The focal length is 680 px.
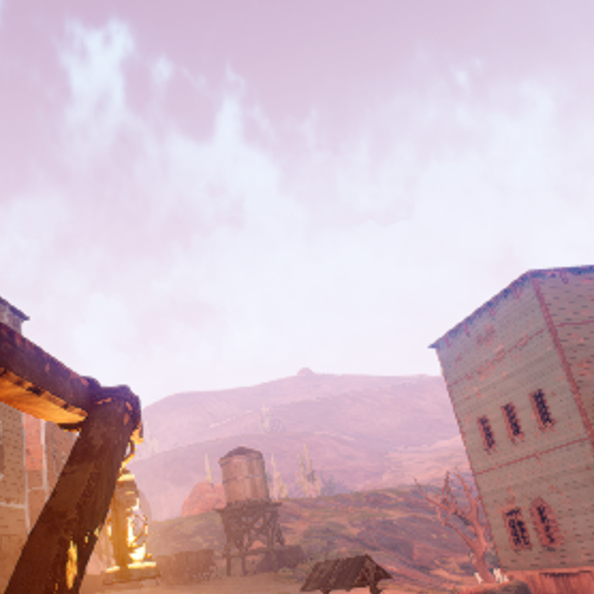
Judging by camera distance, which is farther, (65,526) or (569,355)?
(569,355)

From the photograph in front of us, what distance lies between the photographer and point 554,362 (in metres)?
26.5

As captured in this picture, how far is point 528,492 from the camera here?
28.6 meters

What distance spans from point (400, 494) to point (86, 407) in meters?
60.4

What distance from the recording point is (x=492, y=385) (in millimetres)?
30212

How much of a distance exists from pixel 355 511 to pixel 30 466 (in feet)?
100

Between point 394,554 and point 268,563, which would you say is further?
point 394,554

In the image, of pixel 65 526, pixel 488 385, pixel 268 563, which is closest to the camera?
pixel 65 526

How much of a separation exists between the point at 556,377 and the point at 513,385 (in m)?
2.59

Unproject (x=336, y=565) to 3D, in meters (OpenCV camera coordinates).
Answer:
(0.82, 6.46, 16.92)

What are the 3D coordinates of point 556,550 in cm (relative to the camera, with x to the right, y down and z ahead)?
(925, 934, 2731)

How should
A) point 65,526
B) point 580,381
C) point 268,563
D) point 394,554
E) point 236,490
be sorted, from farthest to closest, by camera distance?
1. point 394,554
2. point 268,563
3. point 236,490
4. point 580,381
5. point 65,526

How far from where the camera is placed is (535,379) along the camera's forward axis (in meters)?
27.6

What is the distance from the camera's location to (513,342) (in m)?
28.6

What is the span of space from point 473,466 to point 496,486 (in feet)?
5.64

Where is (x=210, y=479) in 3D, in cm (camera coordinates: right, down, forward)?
(-877, 1785, 6637)

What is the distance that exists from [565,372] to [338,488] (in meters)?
58.9

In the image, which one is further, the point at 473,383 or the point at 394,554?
the point at 394,554

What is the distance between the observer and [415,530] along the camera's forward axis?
170 feet

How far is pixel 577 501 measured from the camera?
85.3ft

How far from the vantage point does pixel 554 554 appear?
27469mm

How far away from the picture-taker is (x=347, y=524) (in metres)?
51.5

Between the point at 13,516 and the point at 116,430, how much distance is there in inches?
736
